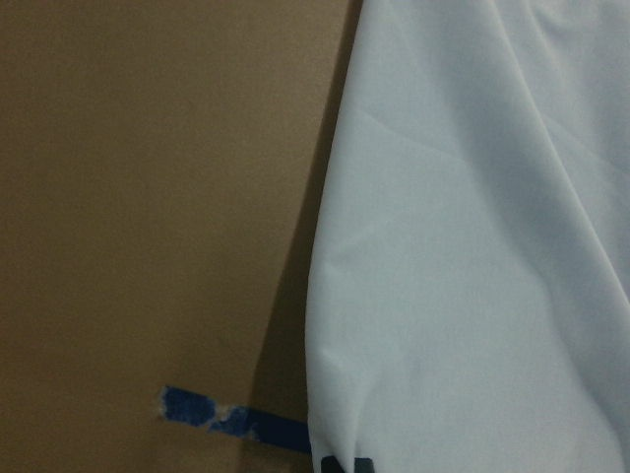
In the comparison between the surface at (266,122) and the surface at (580,161), the closer to the camera is the surface at (266,122).
The range from the camera to the surface at (44,114) is 14 cm.
The range from the camera to the surface at (404,298) is 19 cm.
The estimated depth of the surface at (177,96) from the camera is 15 cm.
In this image, the depth of the surface at (467,254) is roughly 21 cm.
The surface at (461,405) has a depth from the camera of 20 cm.
